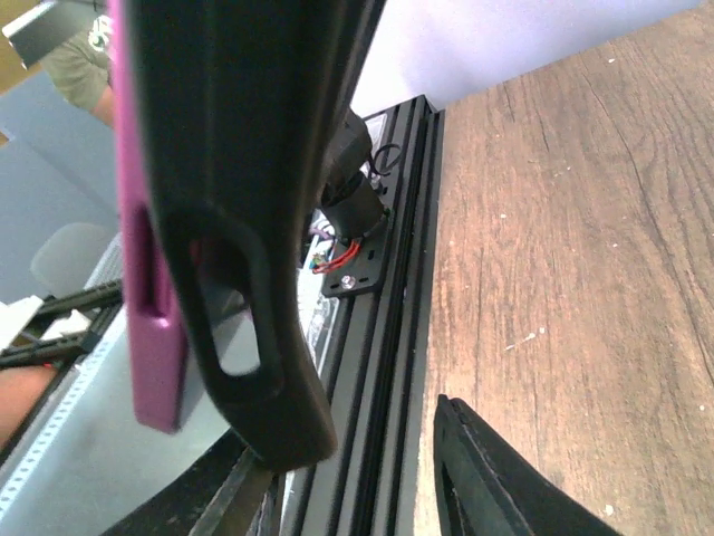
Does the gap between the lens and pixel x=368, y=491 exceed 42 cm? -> no
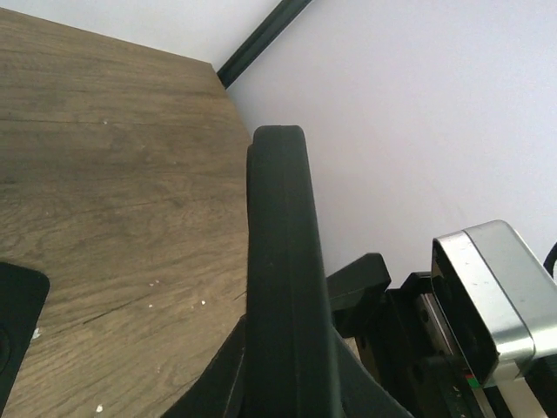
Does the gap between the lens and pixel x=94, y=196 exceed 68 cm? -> no
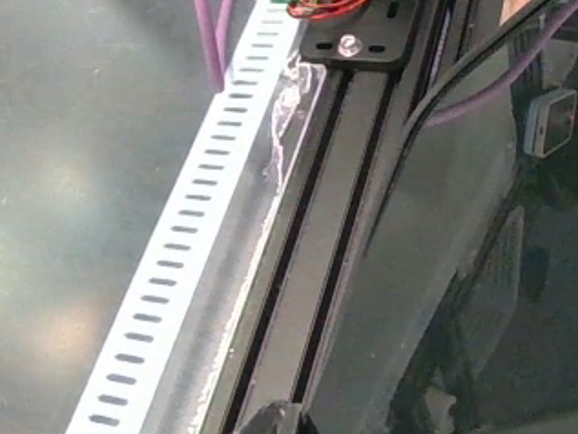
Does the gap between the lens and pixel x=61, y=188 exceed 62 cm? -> no
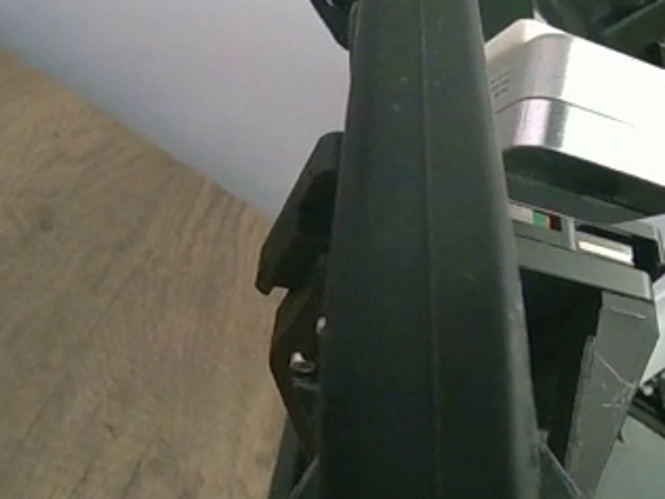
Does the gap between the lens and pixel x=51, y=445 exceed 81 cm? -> no
